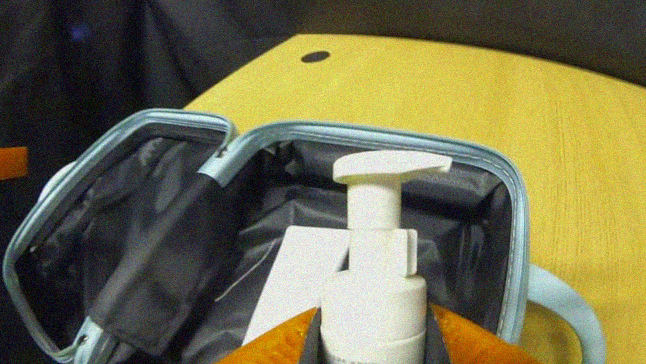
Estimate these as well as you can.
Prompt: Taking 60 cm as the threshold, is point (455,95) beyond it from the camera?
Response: No

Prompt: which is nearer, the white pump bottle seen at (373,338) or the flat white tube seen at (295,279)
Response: The white pump bottle

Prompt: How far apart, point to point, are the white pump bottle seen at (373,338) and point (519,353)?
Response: About 5.3 cm

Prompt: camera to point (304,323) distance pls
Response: About 12.2 cm

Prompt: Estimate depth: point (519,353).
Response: About 7.5 cm

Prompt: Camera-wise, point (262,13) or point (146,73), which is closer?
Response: Point (262,13)

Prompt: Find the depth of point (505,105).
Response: About 35.8 cm

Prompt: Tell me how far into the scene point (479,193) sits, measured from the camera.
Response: About 20.3 cm

